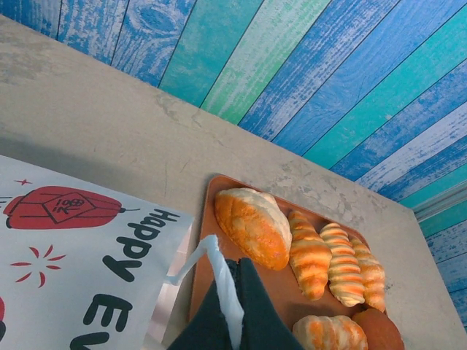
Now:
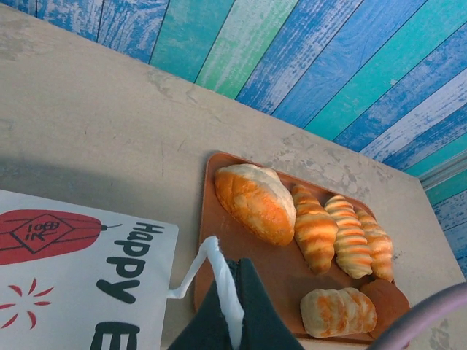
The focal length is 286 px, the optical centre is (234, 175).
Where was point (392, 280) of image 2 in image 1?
[384, 310]
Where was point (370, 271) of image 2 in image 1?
[362, 300]
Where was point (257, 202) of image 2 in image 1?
[254, 225]
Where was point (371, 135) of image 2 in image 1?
[366, 165]
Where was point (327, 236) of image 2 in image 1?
[321, 263]
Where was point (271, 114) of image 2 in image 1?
[271, 140]
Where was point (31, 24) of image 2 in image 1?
[51, 46]
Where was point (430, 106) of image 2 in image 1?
[423, 141]
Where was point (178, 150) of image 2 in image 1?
[181, 171]
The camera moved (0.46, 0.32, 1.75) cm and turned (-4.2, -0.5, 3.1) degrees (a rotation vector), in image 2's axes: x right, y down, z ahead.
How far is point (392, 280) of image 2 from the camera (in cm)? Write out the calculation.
Same point in image 1: (384, 310)
Lens distortion: small
Without the rotation = (384, 310) rotated by (4.2, 0.5, -3.1) degrees = (389, 278)
Parallax in x = 389 − 392 = -3 px, too small to triangulate
Depth by eye ≈ 51.0 cm
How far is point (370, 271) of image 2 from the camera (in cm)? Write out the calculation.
Same point in image 1: (362, 300)
Lens distortion: small
Without the rotation = (362, 300) rotated by (4.2, 0.5, -3.1) degrees = (367, 269)
Parallax in x = 367 − 370 = -3 px, too small to triangulate
Depth by eye ≈ 46.5 cm
